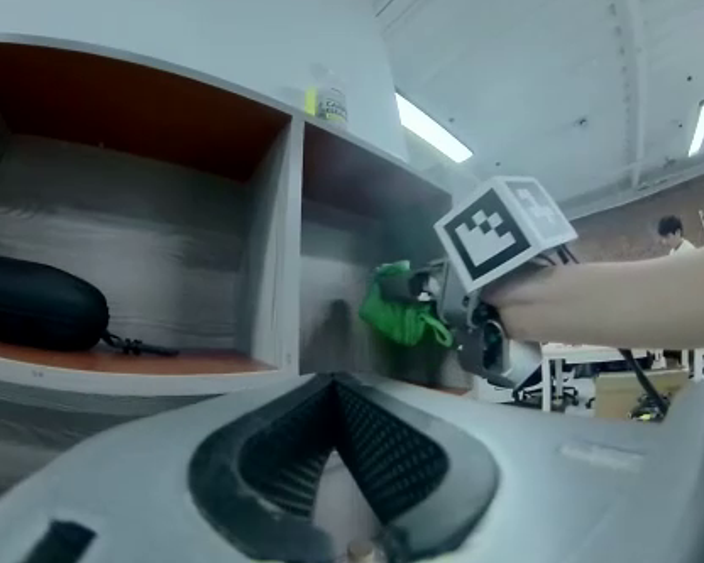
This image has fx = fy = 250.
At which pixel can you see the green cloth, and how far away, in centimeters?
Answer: column 403, row 310, 29.3 centimetres
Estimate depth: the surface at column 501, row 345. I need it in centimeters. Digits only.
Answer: 20.2
